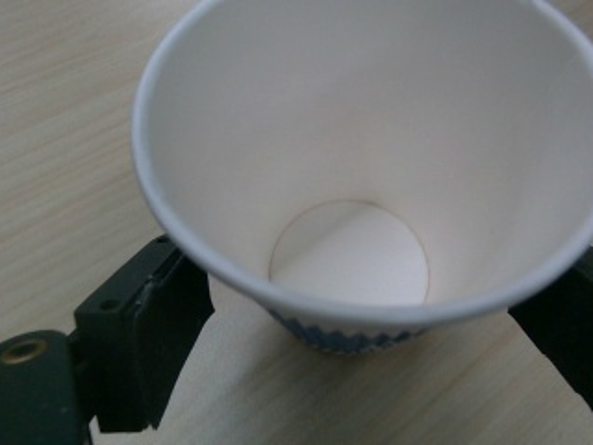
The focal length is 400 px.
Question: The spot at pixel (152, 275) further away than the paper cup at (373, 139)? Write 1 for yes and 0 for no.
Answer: 0

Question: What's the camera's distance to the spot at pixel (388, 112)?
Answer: Looks like 5.0 inches.

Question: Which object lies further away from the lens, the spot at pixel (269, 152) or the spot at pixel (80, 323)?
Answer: The more distant is the spot at pixel (269, 152).

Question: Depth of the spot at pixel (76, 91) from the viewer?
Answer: Approximately 7.7 inches.

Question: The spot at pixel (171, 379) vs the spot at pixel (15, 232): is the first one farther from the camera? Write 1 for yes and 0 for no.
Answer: 0

